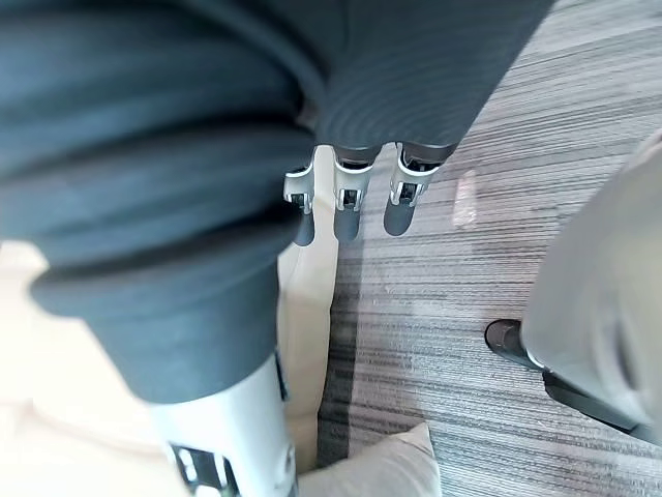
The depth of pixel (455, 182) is 0.587 meters.
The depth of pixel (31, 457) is 0.321 meters.
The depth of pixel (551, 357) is 0.227 meters.
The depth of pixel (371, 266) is 0.625 meters.
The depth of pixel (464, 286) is 0.542 meters.
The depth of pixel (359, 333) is 0.604 meters.
